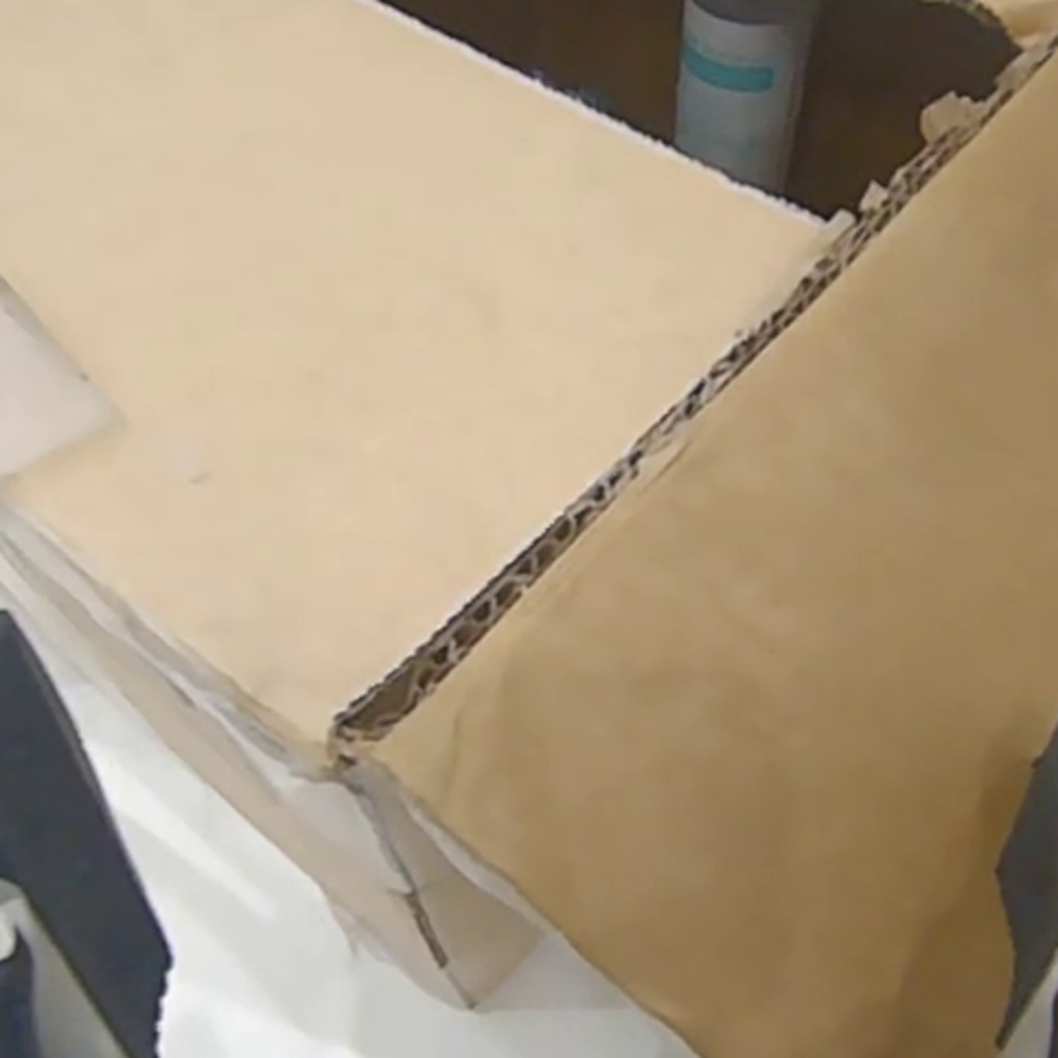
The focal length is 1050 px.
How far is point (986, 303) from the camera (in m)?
0.162
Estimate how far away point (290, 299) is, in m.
0.158
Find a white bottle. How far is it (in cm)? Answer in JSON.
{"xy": [743, 62], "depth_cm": 29.8}
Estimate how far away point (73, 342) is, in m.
0.152
